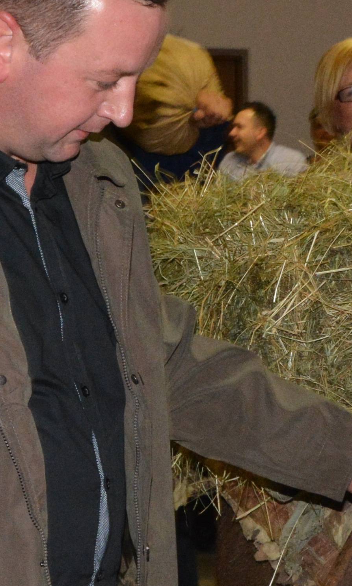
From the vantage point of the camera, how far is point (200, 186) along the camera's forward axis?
288cm

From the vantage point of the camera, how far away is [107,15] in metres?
1.50

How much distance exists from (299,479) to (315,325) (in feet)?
1.02

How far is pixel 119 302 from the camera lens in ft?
5.74

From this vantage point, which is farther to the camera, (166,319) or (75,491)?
(166,319)

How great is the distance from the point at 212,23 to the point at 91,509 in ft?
28.3

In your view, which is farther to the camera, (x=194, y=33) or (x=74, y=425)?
(x=194, y=33)

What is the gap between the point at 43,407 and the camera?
1594mm

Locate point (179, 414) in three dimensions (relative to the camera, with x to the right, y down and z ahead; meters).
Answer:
(0.01, 0.20, 1.97)

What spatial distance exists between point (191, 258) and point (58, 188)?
0.65m

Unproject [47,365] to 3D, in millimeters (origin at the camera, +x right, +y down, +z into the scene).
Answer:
(-174, 98, 1610)

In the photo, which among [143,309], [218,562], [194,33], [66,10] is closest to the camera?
[66,10]

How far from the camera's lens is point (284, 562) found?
213 centimetres

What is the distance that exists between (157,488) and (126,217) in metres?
0.41

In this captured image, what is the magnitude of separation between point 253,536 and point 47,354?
77 cm

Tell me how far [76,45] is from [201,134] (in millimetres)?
2548

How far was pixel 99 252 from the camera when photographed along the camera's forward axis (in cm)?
176

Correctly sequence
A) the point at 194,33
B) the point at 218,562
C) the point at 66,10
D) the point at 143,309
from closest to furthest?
1. the point at 66,10
2. the point at 143,309
3. the point at 218,562
4. the point at 194,33

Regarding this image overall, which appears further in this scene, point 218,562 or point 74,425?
point 218,562

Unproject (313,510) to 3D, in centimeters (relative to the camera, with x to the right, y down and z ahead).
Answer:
(25, 40, 213)

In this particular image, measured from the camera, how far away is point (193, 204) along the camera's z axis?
2506 mm

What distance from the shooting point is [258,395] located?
1.92m

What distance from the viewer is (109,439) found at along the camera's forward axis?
1.69 metres
